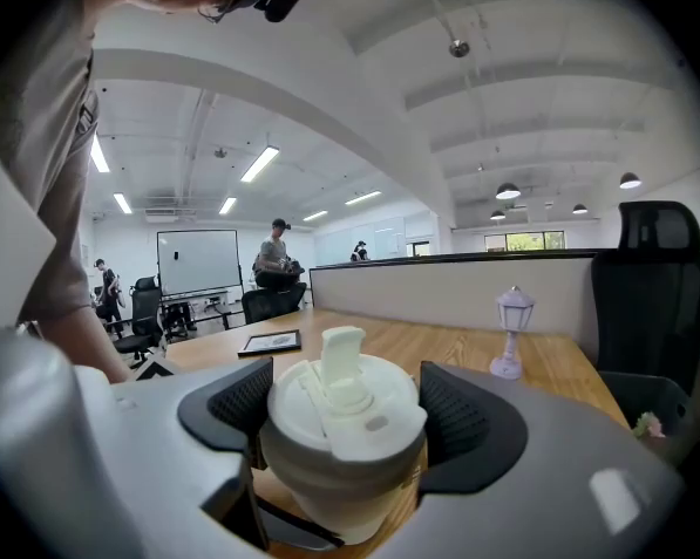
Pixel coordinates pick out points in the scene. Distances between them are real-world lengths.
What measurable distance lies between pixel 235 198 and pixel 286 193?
218.9cm

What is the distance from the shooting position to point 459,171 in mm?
4247

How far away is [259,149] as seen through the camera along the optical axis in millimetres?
3058

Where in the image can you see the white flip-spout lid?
[345,408]

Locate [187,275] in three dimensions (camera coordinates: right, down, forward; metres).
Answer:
(-2.355, -0.047, 2.011)

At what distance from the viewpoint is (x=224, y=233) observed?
241.7 centimetres

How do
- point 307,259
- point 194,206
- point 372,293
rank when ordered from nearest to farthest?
point 372,293
point 194,206
point 307,259

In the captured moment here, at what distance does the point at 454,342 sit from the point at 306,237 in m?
6.91

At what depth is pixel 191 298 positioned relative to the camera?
83.47 inches

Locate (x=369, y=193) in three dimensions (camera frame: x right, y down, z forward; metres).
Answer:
(0.579, -2.462, 4.778)

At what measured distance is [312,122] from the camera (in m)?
1.14

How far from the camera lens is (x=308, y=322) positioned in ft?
2.70

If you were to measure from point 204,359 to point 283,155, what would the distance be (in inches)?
176.24

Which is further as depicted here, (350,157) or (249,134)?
(350,157)

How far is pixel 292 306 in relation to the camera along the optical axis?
1.33 metres

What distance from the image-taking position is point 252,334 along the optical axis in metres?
0.68

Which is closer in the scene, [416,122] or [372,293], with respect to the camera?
[372,293]

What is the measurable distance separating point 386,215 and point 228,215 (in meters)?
5.39
